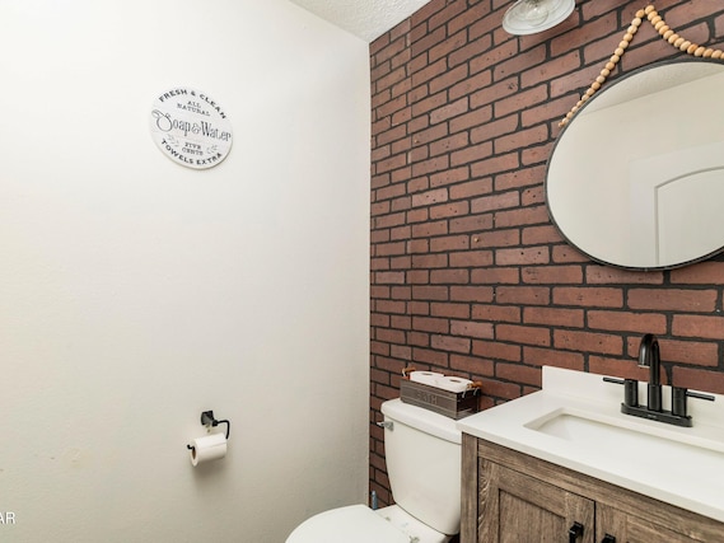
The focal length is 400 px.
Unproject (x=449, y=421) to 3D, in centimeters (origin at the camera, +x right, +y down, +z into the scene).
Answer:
(33, 56, 147)

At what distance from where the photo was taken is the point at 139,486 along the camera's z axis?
139 centimetres

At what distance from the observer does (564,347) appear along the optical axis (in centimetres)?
135

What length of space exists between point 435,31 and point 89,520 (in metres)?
2.33

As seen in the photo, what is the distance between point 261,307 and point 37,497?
916 mm

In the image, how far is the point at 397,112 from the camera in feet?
6.54

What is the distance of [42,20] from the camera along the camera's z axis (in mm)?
1254

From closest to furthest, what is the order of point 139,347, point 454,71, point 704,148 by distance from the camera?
1. point 704,148
2. point 139,347
3. point 454,71

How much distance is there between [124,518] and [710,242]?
2006 mm

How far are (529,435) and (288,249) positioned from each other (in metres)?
1.21

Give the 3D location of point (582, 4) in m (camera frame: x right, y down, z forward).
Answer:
(0.75, -0.90, 1.33)

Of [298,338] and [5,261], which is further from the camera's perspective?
[298,338]

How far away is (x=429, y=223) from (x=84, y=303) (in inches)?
54.1

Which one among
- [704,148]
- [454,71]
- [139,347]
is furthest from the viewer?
[454,71]

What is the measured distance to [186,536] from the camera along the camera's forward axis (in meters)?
1.49

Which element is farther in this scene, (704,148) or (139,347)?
(139,347)

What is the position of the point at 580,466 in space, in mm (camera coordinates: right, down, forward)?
(471, 418, 846)

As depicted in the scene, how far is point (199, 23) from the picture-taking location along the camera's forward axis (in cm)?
156

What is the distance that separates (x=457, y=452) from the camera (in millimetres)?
1361

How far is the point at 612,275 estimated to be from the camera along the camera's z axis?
4.09ft

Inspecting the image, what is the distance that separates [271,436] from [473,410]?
863 mm

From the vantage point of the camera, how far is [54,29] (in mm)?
1273

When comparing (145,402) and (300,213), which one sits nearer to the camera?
(145,402)
